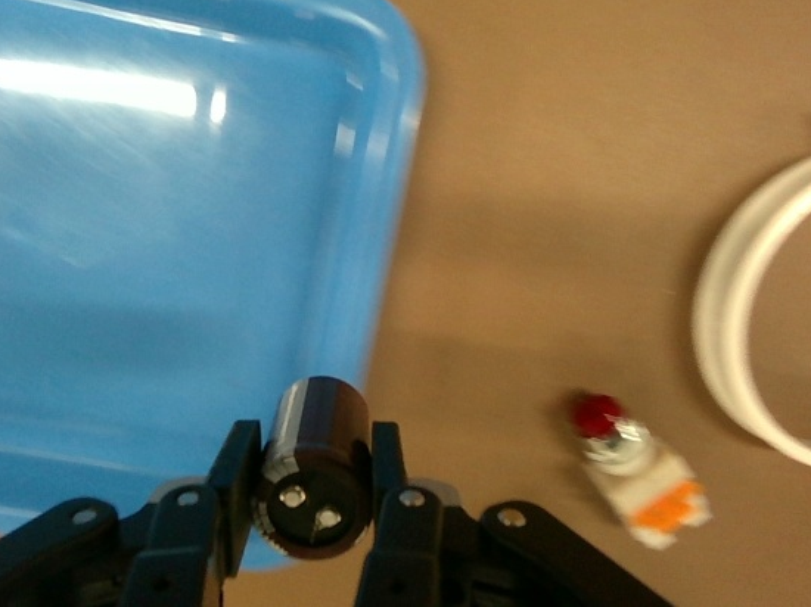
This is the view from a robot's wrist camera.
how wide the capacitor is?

~2.6 centimeters

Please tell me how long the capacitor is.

~4.8 centimeters

